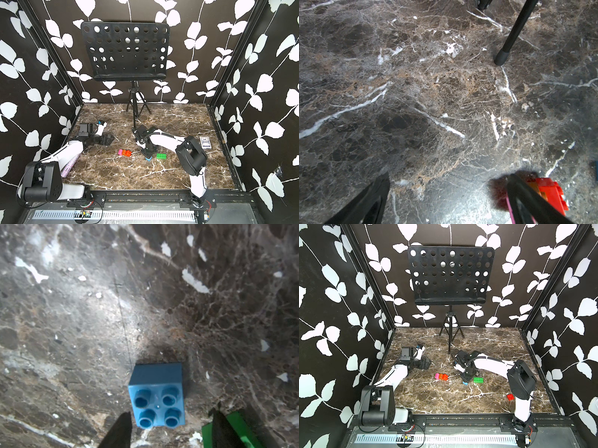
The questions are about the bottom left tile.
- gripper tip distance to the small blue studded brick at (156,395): 0.015 m
